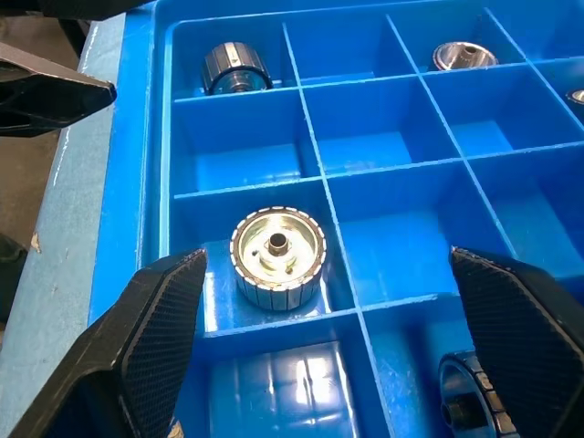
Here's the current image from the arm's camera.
i need the depth for the metal roller @ 278,244
(A) 2.8 in
(B) 10.4 in
(C) 5.4 in
(D) 1.4 in
C
In this image, is the metal roller @ 278,244 narrower than 0.85 in?
(A) Yes
(B) No
B
